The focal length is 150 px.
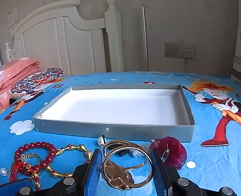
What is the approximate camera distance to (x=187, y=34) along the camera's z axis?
734 millimetres

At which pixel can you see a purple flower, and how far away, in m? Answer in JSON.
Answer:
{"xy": [170, 151], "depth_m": 0.158}

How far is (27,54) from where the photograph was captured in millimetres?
1272

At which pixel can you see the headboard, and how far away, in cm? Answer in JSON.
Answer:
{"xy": [66, 36], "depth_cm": 100.9}

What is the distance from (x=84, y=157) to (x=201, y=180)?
162mm

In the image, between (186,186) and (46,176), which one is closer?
(186,186)

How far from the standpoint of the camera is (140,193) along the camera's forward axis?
0.459ft

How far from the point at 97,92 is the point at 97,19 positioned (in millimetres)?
691

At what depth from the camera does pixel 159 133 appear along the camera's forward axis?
20.7cm

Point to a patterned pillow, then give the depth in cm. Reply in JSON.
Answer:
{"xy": [36, 79], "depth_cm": 76.8}

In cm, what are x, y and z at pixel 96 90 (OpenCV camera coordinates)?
(-6.3, -2.1, 39.2)

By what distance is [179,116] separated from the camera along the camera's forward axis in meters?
0.27

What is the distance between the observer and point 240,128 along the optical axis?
0.705 feet

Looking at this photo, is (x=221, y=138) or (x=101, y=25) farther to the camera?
(x=101, y=25)

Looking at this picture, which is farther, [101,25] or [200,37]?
[101,25]

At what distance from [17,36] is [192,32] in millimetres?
1613

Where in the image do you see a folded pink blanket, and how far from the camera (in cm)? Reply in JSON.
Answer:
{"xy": [7, 79], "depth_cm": 92.2}

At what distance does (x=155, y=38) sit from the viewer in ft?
2.70

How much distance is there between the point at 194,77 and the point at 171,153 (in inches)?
16.60

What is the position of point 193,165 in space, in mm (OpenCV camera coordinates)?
(95, 86, 163)

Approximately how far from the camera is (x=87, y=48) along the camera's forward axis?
3.223ft
